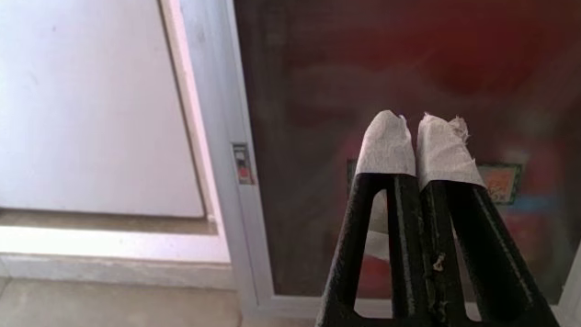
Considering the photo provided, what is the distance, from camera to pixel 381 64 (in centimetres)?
82.8

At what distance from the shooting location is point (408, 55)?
81.2cm

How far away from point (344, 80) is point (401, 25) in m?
0.118

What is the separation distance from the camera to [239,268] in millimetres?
1161

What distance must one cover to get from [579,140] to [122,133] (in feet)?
2.895

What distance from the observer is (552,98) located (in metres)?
0.818

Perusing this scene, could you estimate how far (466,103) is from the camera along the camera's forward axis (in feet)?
2.788

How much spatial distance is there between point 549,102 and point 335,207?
39.7 centimetres

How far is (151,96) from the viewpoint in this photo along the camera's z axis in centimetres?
120.7

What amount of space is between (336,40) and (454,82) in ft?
0.577

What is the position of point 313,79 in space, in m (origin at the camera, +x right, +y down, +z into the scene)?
(0.036, -0.120, 0.862)

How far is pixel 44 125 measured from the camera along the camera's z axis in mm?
1302

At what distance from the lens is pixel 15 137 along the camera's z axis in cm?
133.7

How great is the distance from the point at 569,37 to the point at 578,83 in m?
0.077

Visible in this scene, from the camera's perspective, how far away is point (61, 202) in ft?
4.779

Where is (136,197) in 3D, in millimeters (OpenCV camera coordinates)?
(-340, 75, 1409)

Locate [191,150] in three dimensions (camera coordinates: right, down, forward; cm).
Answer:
(-19.9, -2.8, 128.4)

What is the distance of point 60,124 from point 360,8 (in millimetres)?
769
